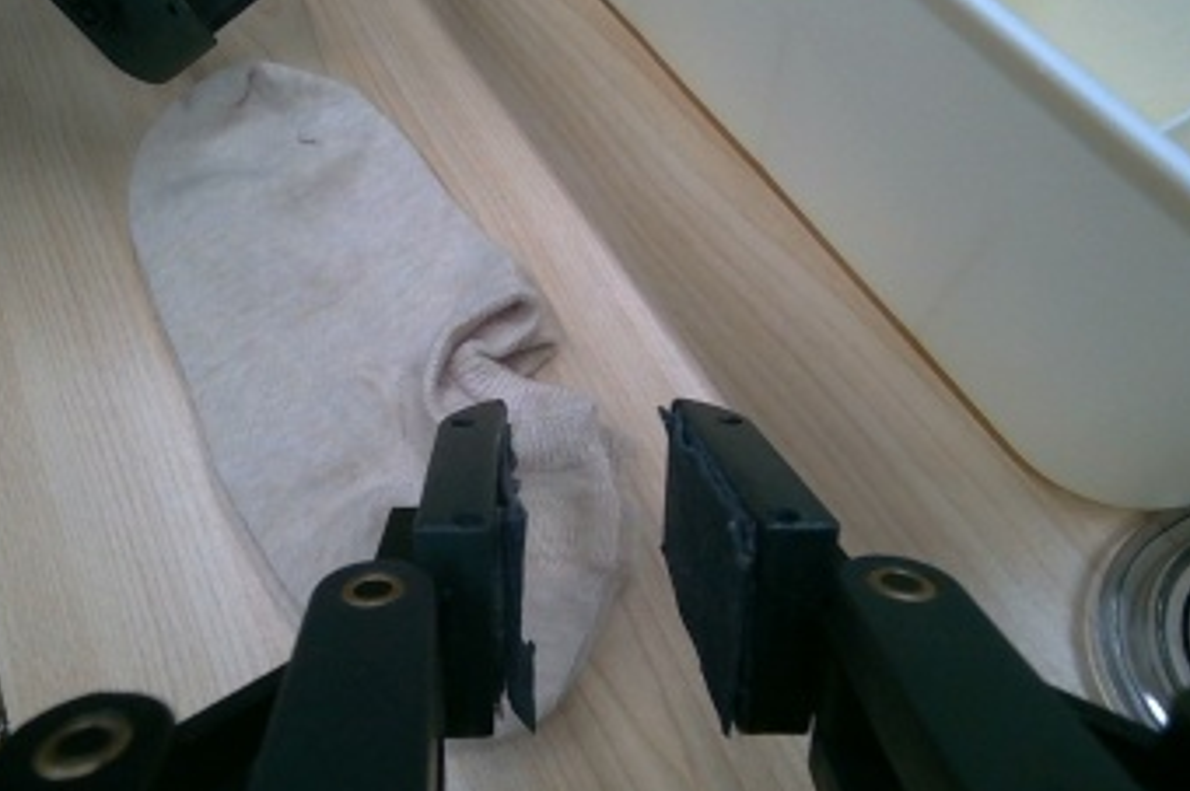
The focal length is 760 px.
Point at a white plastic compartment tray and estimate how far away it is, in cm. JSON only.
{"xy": [1006, 138], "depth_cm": 11.6}
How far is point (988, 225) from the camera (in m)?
0.129
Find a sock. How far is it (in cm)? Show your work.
Location: (358, 320)
Edge pixels: (218, 474), (544, 311)
Size in pixels = sqrt((544 - 218)^2 + (474 - 311)^2) = 364 px
True size ≈ 8.5 cm
Depth = focal length * true size / size in pixels = 760 * 8.5 / 364 = 17.7 cm
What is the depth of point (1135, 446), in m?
0.130
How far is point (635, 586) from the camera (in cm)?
15.9
